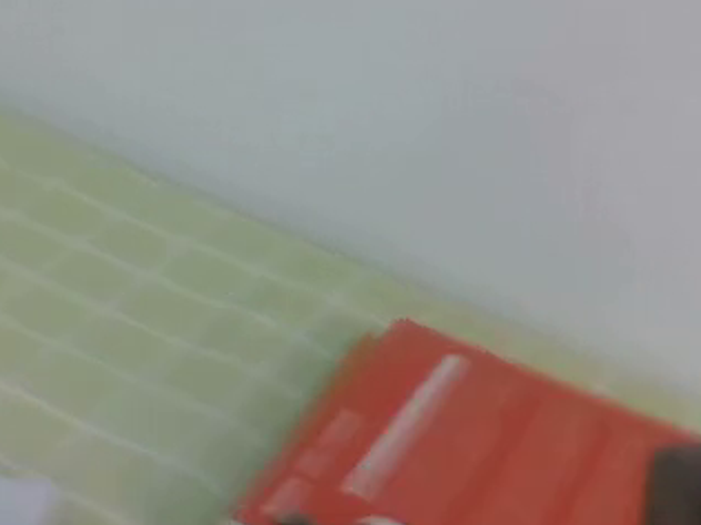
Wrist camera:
Tell me the distance from the viewpoint to pixel (566, 235). No need to be exact.
Roughly 0.68 metres from the viewpoint.

At what distance from the camera does pixel (336, 180) appear? No need to be exact.
Depth: 0.73 metres.

Is the camera closer to pixel (475, 56) than to pixel (158, 187)? (Y/N)
Y

Estimate the real-world distance between pixel (566, 235) and pixel (475, 56). No need to be exact.
~0.10 metres

Quick one: depth of pixel (373, 40)? No need to be exact.
It's roughly 0.67 metres from the lens.

Could you estimate how far pixel (464, 291) is from the camera? No need to be exact.
That's 0.73 metres.

